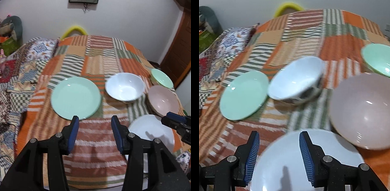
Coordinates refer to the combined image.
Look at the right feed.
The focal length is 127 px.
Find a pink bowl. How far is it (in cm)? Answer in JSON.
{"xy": [370, 110], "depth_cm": 20.3}
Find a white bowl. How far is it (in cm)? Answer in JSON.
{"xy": [295, 80], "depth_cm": 33.0}
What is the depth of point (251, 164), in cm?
8.1
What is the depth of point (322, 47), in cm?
38.7
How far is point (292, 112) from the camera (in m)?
0.267
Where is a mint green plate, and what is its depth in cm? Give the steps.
Pixel: (244, 98)
Edge pixels: (223, 116), (266, 75)
Size in the image = sqrt((266 - 223)**2 + (116 - 75)**2) = 59 px
Actual size ~ 18.4 cm
Distance from the camera = focal length * actual size / size in the image = 127 * 18.4 / 59 = 39.6 cm
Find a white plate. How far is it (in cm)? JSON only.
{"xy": [302, 180], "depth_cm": 18.7}
